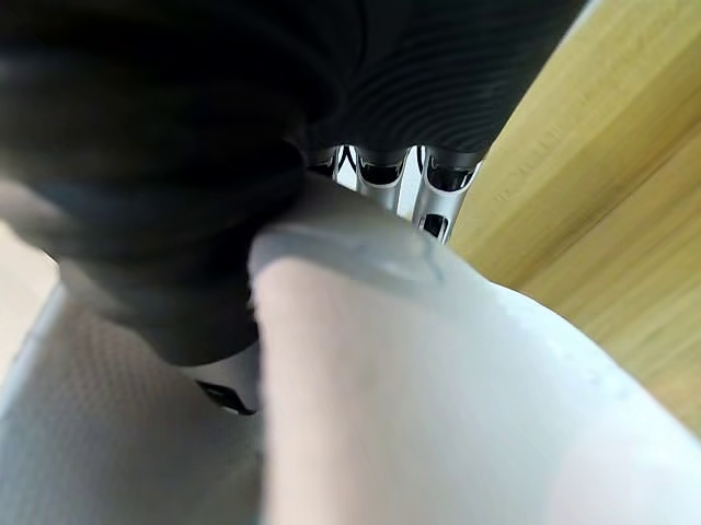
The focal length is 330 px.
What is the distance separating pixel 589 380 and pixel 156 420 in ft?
0.316

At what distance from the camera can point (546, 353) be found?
75mm

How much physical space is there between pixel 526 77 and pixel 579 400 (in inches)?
2.69

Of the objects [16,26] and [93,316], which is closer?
[16,26]

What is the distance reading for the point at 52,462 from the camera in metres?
0.064

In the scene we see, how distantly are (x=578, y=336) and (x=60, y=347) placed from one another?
11.9cm

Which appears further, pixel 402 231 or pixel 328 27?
pixel 402 231

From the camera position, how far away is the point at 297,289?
6.3cm

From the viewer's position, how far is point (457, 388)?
0.201ft

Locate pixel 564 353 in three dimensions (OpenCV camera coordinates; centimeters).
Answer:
(5.3, 1.8, 7.8)

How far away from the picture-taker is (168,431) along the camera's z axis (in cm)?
6.9

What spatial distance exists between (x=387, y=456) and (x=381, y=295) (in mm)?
28

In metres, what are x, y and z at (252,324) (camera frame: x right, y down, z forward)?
(-0.018, 0.010, 0.067)

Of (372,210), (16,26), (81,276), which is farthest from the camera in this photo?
(372,210)

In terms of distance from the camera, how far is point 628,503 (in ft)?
0.214

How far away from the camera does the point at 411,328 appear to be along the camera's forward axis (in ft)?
0.213

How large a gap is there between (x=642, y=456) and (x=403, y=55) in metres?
0.093

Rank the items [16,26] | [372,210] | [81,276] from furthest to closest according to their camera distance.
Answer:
[372,210], [81,276], [16,26]

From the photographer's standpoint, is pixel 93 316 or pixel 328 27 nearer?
pixel 328 27

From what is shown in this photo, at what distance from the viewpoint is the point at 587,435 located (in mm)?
70

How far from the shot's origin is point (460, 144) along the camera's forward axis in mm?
82

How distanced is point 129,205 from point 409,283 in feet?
0.162

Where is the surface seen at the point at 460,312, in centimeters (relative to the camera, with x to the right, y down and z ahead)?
(2.6, 0.8, 7.1)
